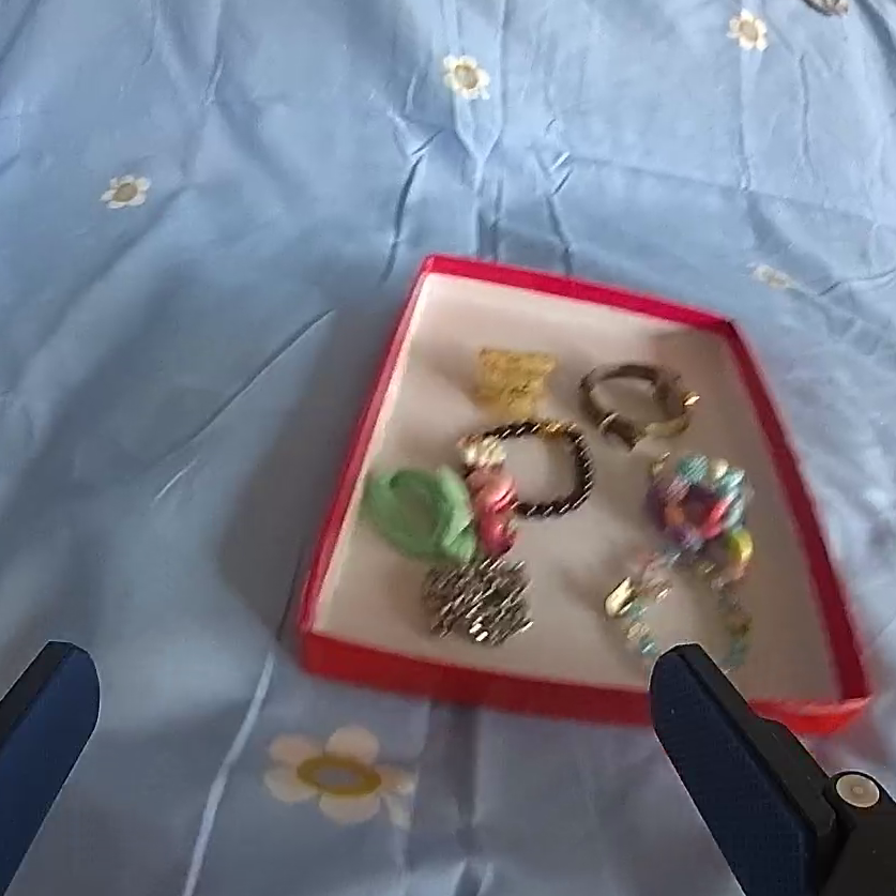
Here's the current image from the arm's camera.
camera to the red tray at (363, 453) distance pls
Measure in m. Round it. 0.28m
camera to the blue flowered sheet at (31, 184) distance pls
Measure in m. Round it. 0.56m
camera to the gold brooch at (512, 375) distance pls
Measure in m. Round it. 0.33m
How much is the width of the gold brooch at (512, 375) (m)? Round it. 0.04m
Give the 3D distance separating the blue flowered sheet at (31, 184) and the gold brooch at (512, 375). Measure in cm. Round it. 53cm
